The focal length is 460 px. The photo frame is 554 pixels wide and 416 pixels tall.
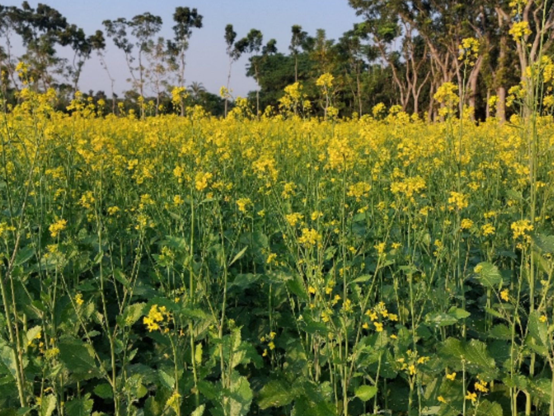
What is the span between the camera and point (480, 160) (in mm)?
5039

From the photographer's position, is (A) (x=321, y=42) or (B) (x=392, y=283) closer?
(B) (x=392, y=283)

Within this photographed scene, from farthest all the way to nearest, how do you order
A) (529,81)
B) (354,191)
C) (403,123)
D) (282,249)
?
(403,123), (282,249), (354,191), (529,81)

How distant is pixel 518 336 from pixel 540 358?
15.4 inches

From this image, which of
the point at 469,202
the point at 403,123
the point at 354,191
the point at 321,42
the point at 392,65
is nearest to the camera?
the point at 354,191

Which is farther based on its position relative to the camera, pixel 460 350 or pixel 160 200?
pixel 160 200

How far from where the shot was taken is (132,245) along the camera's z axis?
2.94 metres

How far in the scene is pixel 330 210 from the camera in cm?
275

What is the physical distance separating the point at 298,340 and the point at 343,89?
2973 cm

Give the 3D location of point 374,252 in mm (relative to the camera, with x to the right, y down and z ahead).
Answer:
(581, 264, 2752)

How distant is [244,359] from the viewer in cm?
155

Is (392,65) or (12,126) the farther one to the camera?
(392,65)

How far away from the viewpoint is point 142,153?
4.90 metres

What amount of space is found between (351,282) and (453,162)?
2.00 m

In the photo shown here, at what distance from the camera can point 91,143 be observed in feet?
9.01

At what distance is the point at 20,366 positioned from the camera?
1.45 m

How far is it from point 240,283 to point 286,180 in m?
1.88

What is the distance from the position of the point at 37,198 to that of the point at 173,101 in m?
2.01

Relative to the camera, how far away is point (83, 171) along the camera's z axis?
355 cm

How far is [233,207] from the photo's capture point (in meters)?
3.15

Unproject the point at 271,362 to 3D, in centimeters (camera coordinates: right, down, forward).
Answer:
(-2, 67, 200)

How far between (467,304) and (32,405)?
6.28ft

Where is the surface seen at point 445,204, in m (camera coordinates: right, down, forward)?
(0.93, -0.02, 2.53)
